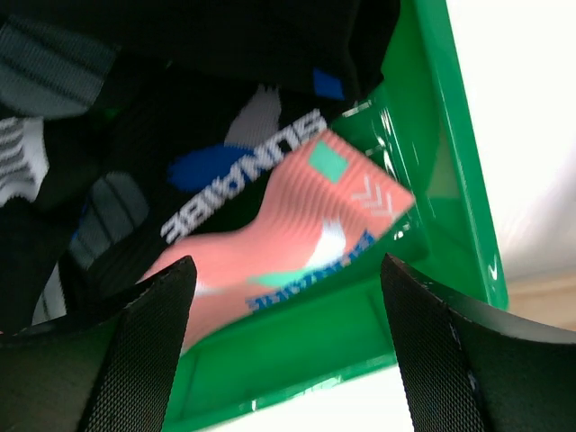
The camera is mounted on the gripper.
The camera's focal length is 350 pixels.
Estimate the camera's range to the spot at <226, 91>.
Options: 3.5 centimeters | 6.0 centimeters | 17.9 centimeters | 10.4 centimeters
17.9 centimeters

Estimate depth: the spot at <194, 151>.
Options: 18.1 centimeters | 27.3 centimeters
18.1 centimeters

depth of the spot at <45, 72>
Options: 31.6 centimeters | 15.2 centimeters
15.2 centimeters

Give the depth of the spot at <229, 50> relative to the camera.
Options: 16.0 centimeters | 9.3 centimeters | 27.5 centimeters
16.0 centimeters

